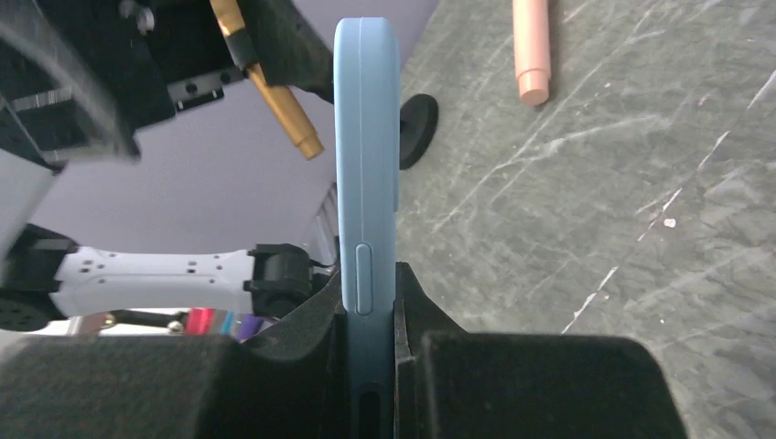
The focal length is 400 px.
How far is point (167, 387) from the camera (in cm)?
3.1
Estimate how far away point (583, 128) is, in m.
0.32
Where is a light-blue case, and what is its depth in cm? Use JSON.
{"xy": [367, 81], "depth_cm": 7.9}
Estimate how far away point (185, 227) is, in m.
0.72
